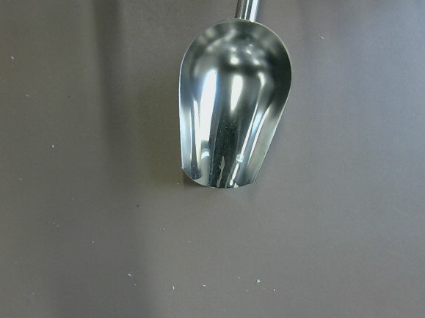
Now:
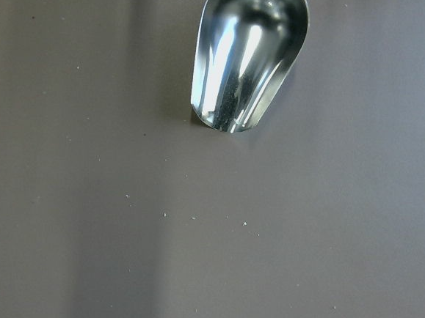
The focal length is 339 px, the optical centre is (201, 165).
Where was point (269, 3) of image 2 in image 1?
[247, 50]
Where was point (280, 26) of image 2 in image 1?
[261, 73]
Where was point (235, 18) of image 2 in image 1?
[214, 70]
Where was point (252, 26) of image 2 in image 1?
[233, 76]
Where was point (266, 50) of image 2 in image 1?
[251, 98]
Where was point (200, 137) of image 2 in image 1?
[197, 198]
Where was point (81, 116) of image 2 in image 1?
[65, 198]
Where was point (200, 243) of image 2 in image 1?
[215, 311]
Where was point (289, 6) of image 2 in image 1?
[268, 52]
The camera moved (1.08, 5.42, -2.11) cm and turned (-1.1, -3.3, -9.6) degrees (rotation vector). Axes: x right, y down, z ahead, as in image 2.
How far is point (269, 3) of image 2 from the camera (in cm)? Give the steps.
Match in image 1: (247, 50)
Lens distortion: small
Without the rotation = (247, 50) rotated by (1.1, 3.3, 9.6) degrees = (287, 53)
Shift in y = 53 - 3 = 50 px
Pixels from centre = 53 - 165 = -112 px
Depth = (focal length * move down - pixels from centre * move ahead) / shift = (339 * 5.42 - (-112) * (-2.11)) / 50 = (1837.38 - 236.32) / 50 = 1601.06 / 50 = 32.0 cm
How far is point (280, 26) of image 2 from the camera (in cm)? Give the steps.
Match in image 1: (261, 73)
Lens distortion: small
Without the rotation = (261, 73) rotated by (1.1, 3.3, 9.6) degrees = (297, 78)
Shift in y = 78 - 26 = 52 px
Pixels from centre = 78 - 165 = -87 px
Depth = (focal length * move down - pixels from centre * move ahead) / shift = (339 * 5.42 - (-87) * (-2.11)) / 52 = (1837.38 - 183.57) / 52 = 1653.81 / 52 = 31.8 cm
